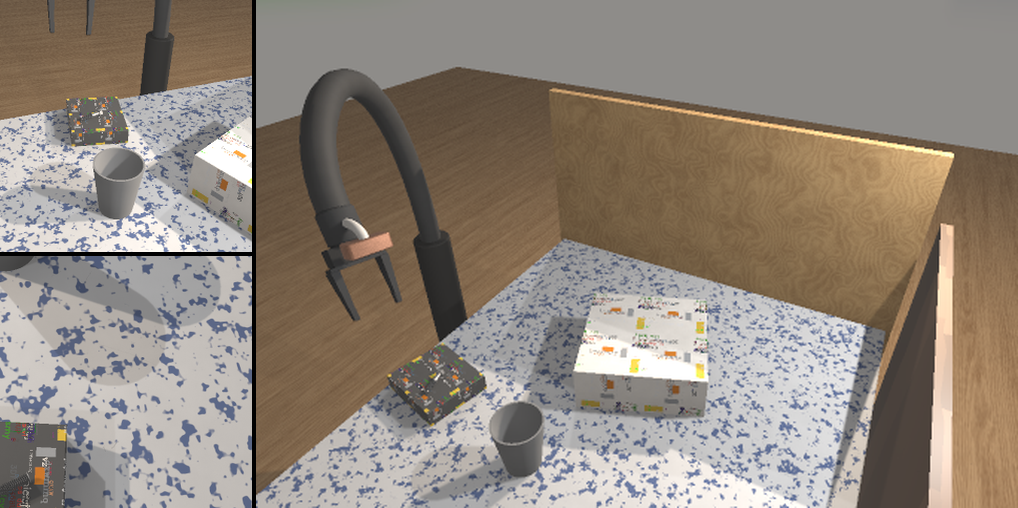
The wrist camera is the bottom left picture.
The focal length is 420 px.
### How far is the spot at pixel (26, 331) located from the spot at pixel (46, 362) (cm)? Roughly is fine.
~3 centimetres

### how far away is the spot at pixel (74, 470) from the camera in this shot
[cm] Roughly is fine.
~30 centimetres

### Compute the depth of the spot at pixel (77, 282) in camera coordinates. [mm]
~360 millimetres

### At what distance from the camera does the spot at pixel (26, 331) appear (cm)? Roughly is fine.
~33 centimetres

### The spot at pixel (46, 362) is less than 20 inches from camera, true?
yes

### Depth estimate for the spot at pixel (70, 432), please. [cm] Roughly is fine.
~31 centimetres

